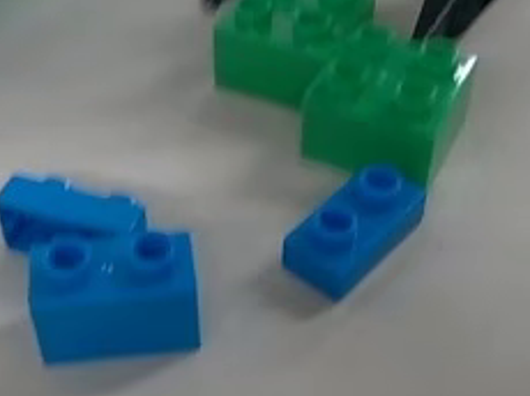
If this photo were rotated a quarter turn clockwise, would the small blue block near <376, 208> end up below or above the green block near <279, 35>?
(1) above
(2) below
2
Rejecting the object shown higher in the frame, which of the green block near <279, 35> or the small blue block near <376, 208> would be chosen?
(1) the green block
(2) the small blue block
2
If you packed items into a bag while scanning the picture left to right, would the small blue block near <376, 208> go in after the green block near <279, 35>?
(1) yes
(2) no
1
